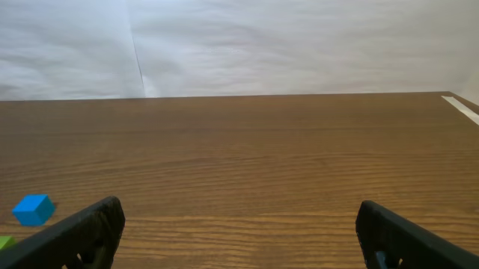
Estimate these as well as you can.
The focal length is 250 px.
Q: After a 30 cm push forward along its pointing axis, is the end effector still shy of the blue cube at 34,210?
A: no
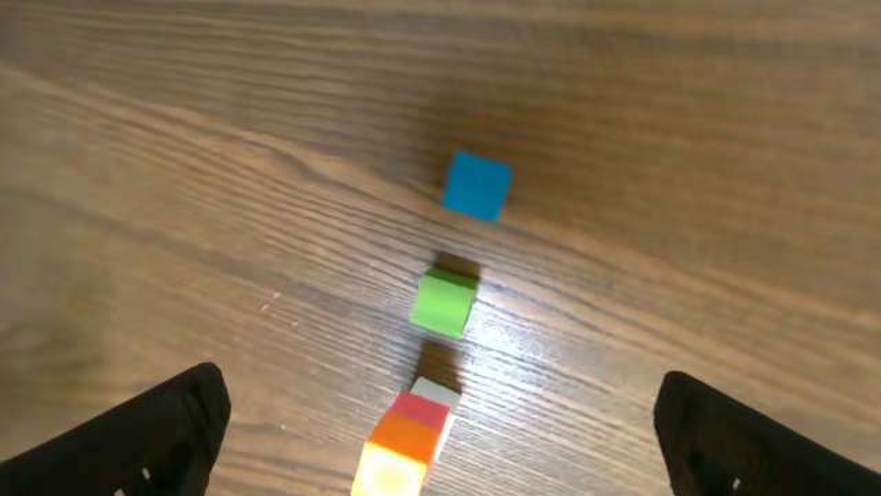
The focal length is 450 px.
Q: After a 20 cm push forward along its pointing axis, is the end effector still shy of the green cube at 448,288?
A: no
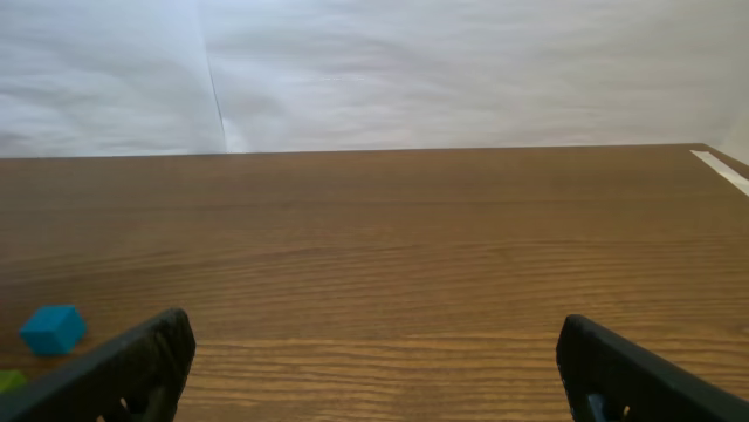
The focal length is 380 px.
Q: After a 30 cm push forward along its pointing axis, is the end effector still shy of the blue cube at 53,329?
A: no
